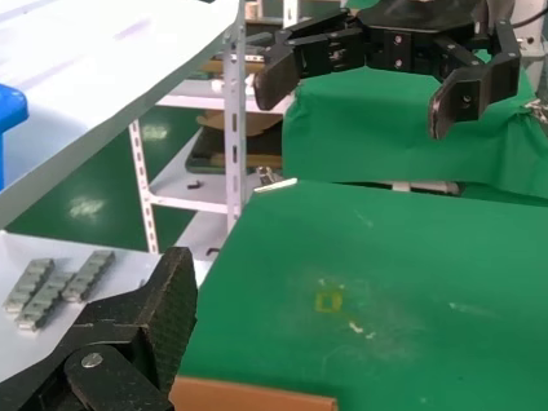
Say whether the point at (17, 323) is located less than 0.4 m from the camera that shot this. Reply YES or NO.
NO
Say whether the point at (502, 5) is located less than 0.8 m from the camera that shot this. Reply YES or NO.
YES
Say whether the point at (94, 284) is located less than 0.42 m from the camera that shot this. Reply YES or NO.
NO
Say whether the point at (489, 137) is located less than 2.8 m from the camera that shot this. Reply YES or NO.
YES
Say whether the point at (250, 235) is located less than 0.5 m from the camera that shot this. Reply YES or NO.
NO
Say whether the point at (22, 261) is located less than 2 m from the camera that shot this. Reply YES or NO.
YES
